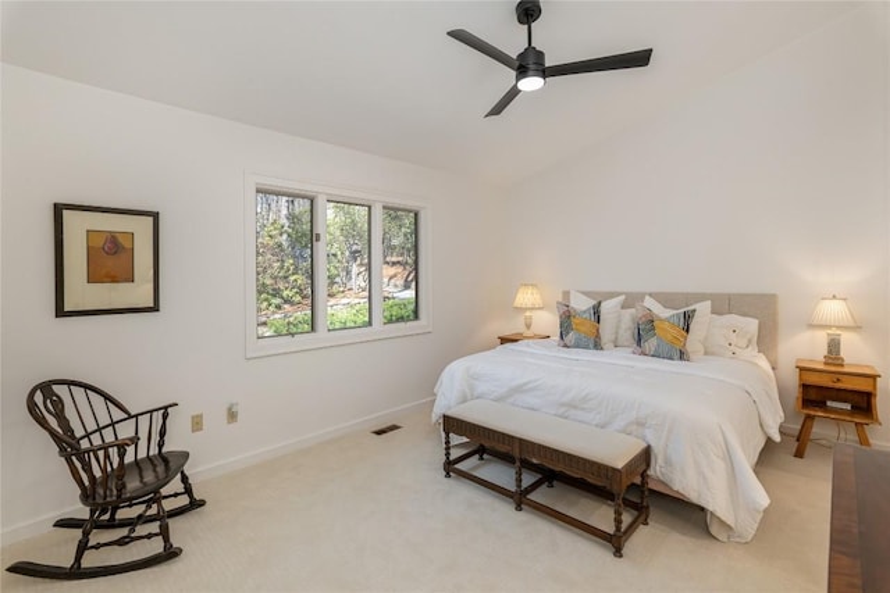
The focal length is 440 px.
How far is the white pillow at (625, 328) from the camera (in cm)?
405.5
